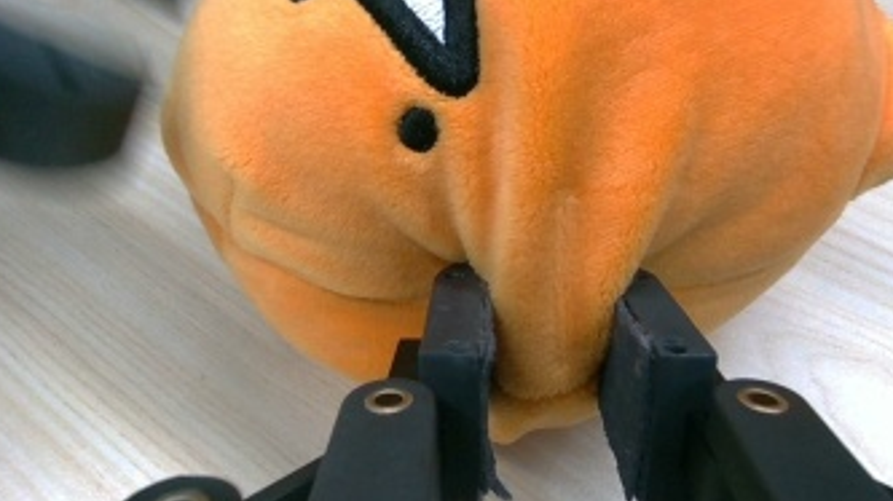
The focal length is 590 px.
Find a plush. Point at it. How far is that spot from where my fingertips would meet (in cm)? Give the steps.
Where the fingertips would meet: at (536, 304), depth ≈ 11.2 cm
Plush: at (564, 116), depth ≈ 7.0 cm
Forward = object depth − fingertip depth = 7.0 − 11.2 = -4.2 cm
Right of the fingertips ≈ 0.0 cm
Down from the fingertips ≈ -2.5 cm
Distance = √(forward² + right² + down²) = √((-4.2)² + 0.0² + (-2.5)²) = 4.9 cm
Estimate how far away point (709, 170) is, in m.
0.07
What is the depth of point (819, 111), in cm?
7.5
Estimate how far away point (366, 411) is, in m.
0.07
